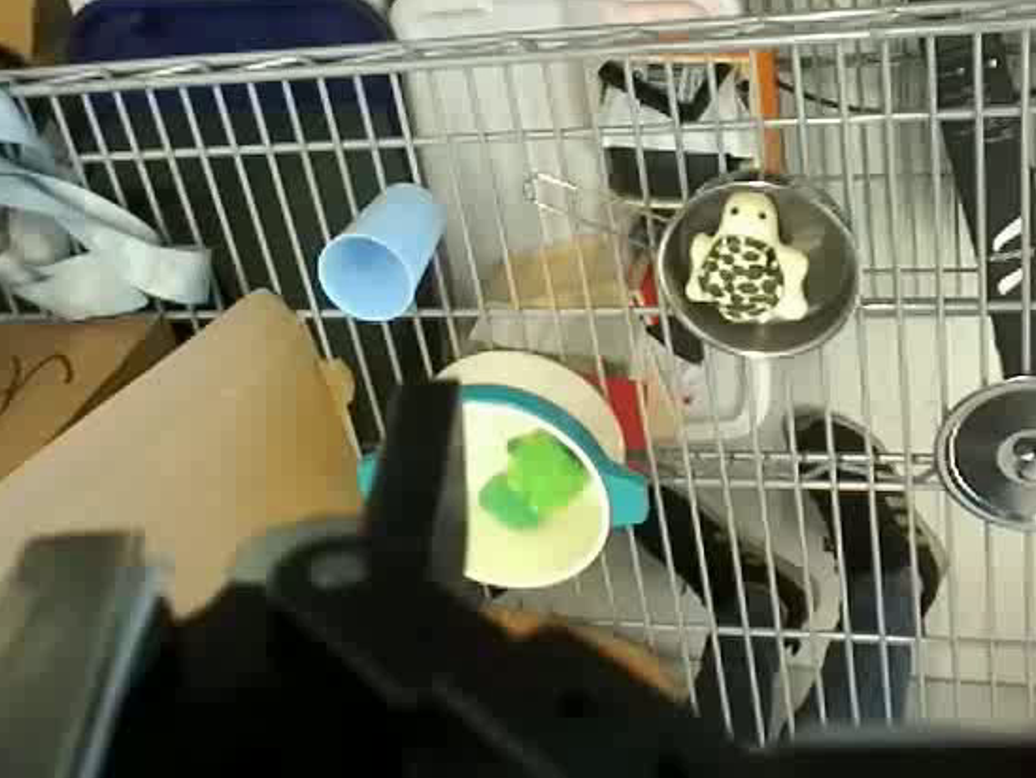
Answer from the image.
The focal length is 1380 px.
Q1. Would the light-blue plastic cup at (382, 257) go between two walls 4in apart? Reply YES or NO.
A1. YES.

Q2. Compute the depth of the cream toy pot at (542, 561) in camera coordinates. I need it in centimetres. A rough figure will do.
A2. 76cm.

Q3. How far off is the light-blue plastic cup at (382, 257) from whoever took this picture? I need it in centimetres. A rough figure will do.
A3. 68cm.

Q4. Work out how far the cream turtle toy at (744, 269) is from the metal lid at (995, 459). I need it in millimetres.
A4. 173mm.

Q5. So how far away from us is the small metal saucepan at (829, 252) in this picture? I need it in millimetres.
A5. 653mm.

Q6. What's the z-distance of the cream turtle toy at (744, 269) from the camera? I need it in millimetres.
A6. 663mm.

